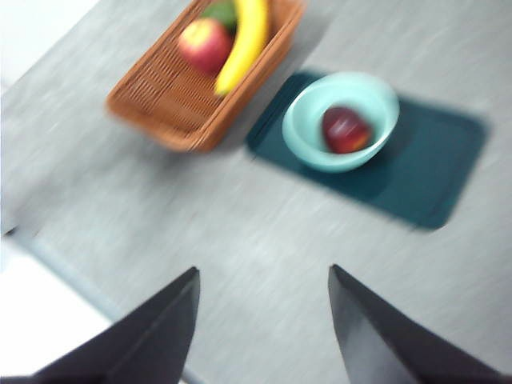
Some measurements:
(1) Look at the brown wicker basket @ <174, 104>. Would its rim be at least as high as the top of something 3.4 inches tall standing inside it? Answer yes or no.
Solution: No
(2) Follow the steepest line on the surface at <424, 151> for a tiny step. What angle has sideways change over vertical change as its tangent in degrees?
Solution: 89°
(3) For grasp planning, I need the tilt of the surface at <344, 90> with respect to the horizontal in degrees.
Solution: 61°
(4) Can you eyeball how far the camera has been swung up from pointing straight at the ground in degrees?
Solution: 32°
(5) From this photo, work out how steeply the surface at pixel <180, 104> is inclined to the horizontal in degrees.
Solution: 1°
